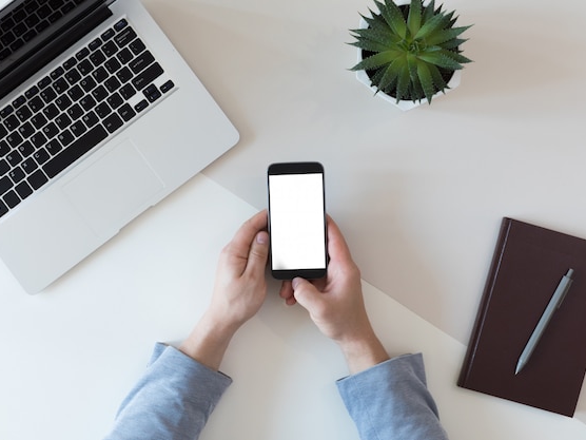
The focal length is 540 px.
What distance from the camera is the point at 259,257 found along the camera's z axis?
2.50 feet

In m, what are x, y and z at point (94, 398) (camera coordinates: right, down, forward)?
(-0.29, 0.26, 0.79)

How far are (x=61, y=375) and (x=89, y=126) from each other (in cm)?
36

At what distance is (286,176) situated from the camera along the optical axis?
0.76 meters

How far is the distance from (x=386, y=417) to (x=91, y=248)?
484mm

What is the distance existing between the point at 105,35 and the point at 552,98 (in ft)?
2.18

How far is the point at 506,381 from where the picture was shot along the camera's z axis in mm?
790

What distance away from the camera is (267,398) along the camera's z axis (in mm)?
787

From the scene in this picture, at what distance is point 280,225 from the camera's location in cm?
76

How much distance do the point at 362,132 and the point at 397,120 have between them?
56 millimetres

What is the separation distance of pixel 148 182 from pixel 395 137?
1.22 feet

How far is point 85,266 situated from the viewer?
793mm

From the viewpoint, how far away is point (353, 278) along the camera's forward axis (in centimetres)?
77

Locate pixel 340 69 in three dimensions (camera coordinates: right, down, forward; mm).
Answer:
(72, -228, 819)

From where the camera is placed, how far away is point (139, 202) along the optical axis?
78cm

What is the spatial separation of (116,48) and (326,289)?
457 mm

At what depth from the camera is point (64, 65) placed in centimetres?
76

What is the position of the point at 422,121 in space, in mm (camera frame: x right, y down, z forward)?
(193, -147, 814)
